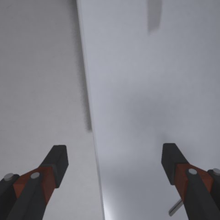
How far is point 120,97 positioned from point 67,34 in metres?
0.764

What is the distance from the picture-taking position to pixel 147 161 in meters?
0.192

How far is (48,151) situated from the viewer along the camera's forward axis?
102.8 centimetres

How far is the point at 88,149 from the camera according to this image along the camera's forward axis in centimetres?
108.5

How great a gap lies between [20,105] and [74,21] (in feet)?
1.724

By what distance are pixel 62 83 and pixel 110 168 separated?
0.770m

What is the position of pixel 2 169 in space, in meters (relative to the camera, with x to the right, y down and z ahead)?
(-0.668, 0.373, 1.013)

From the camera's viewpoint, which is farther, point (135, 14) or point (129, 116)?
point (129, 116)

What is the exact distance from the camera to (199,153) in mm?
207

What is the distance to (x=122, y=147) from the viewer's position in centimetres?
17.5

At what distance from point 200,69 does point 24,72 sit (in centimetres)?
86.0

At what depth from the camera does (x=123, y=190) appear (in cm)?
20.4

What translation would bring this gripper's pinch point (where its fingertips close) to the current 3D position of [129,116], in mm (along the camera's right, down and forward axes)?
(16, -30, 32)

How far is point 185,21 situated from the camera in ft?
0.437

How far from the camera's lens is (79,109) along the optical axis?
95.7cm

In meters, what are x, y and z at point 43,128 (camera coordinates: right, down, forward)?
(-0.396, 0.109, 0.958)

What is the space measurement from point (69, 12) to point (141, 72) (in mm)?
775

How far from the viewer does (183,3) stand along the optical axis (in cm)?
12.7

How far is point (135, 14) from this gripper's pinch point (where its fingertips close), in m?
0.115

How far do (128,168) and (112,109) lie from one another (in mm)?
84

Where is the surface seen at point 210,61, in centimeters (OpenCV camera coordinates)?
(10.4, -5.0, 15.4)
